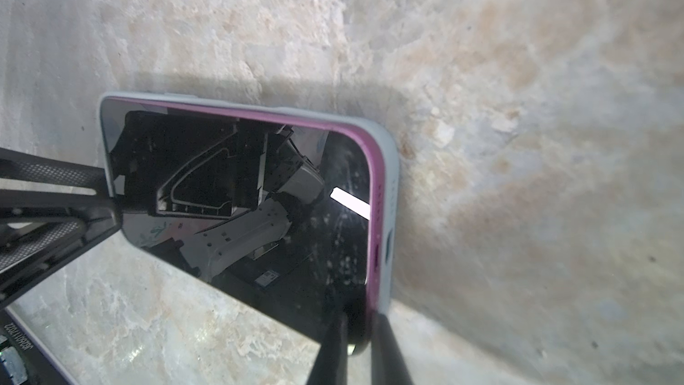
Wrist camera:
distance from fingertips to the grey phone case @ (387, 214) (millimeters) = 35
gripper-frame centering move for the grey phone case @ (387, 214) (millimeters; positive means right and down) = [10, -31]
